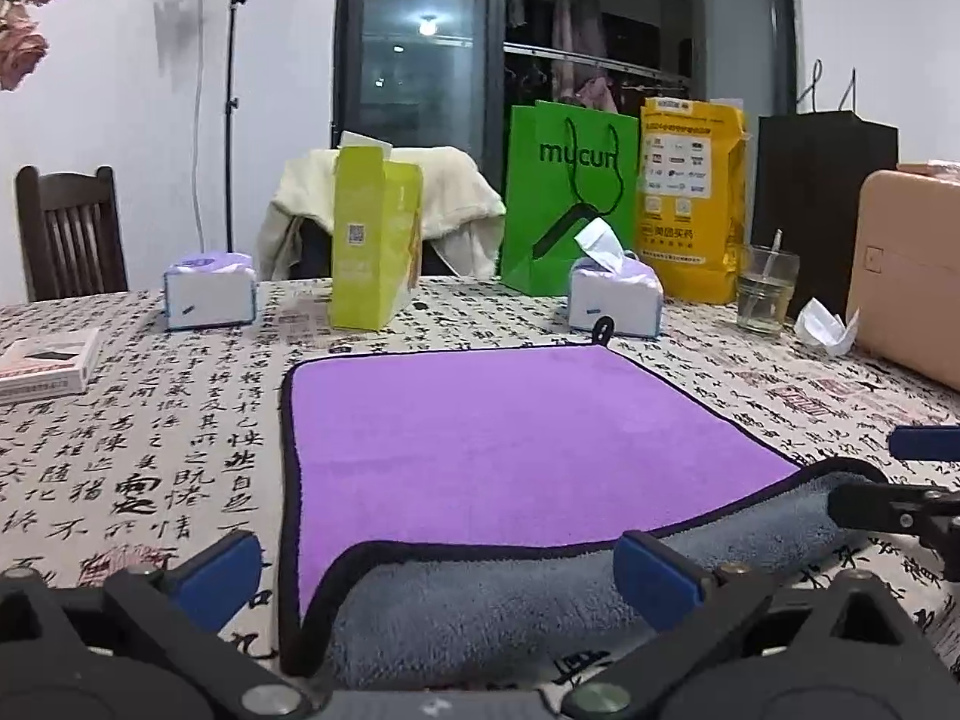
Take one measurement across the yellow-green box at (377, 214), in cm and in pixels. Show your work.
Actual span ≈ 17.8 cm
Endpoints: (372, 329), (381, 148)
Span in the image = √((381 − 372)² + (329 − 148)²) = 181 px
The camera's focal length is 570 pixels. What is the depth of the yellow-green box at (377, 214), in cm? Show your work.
Depth = focal length × actual span / span in the image = 570 × 17.8 / 181 = 56.1 cm
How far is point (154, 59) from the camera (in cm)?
138.5
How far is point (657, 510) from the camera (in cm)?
25.6
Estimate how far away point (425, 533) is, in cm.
24.0
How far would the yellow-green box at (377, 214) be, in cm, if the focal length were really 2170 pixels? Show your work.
Depth = focal length × actual span / span in the image = 2170 × 17.8 / 181 = 213.4 cm
